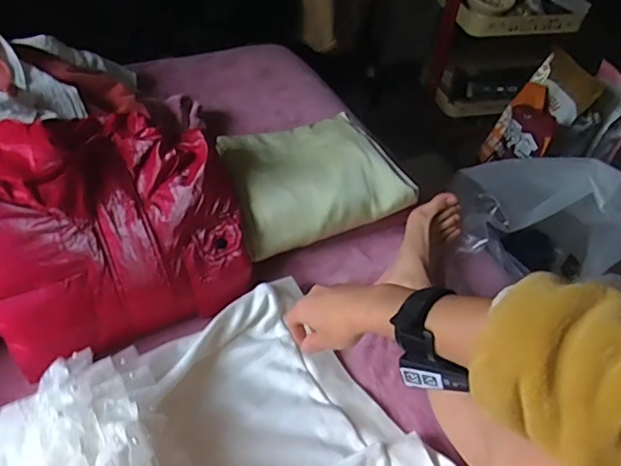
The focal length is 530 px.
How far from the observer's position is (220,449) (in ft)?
1.951

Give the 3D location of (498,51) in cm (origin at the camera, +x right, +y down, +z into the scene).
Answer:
(58.4, -56.7, 165.7)

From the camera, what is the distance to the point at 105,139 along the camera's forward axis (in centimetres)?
71.6

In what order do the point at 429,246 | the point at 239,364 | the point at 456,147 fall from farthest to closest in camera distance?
the point at 456,147
the point at 429,246
the point at 239,364

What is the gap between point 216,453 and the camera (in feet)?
1.932

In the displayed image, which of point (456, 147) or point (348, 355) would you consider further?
point (456, 147)

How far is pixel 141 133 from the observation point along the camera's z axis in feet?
2.411

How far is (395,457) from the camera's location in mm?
597

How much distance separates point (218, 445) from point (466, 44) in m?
1.502

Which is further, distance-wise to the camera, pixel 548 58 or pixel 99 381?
pixel 548 58

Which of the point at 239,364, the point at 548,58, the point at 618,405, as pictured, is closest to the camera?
the point at 618,405

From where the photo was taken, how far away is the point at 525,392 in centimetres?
33.5

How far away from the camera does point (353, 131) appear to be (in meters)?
0.868

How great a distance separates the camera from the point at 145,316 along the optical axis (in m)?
0.654

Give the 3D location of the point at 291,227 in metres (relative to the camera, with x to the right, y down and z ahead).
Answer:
(-0.028, -0.008, 0.767)

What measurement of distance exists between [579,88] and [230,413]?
53.32 inches

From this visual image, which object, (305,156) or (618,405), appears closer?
(618,405)

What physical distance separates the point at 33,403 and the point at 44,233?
0.191 metres

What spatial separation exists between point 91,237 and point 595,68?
145.9 centimetres

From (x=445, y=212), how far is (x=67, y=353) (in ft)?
1.853

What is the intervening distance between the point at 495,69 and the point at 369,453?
4.729 feet

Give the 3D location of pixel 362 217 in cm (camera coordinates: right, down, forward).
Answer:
(7.8, -2.3, 80.1)

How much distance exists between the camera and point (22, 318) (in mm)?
594
